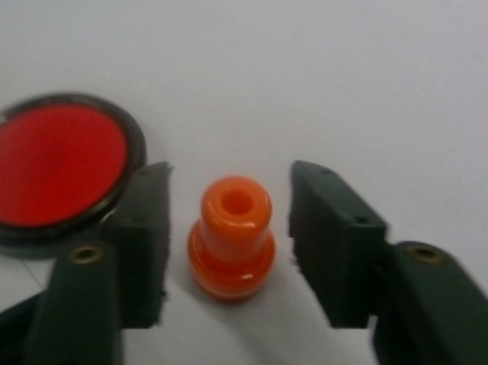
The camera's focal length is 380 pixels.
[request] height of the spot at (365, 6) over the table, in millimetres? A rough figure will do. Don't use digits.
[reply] zero millimetres
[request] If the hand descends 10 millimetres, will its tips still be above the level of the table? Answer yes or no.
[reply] yes
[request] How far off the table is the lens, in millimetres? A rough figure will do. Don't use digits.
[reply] one hundred fourteen millimetres
